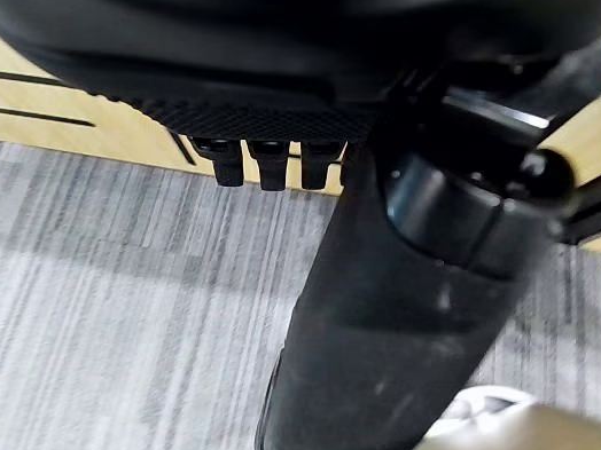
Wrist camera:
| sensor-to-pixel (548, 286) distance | 61.7 centimetres |
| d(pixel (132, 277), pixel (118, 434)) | 25.4 centimetres |
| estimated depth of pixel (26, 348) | 60.2 centimetres |
